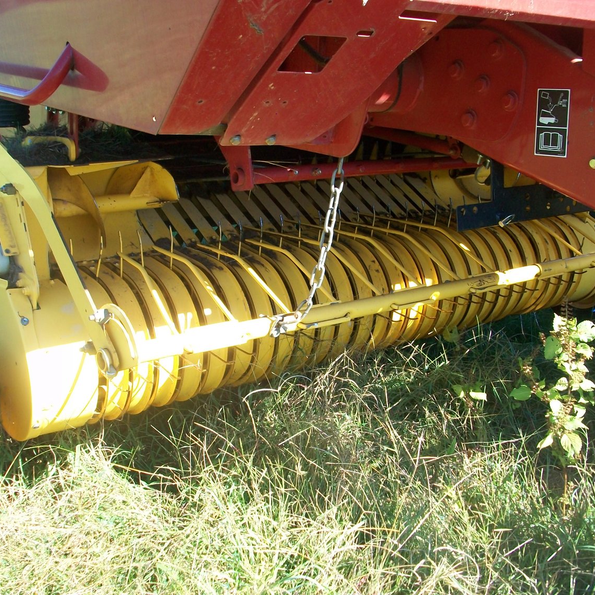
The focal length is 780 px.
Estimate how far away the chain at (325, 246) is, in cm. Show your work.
Endpoints: (343, 157), (272, 336)
True size ≈ 40.8 cm
Apparent size = sqrt((343 - 272)^2 + (336 - 157)^2) = 193 px
Distance from the camera = focal length * true size / apparent size = 780 * 40.8 / 193 = 164.9 cm
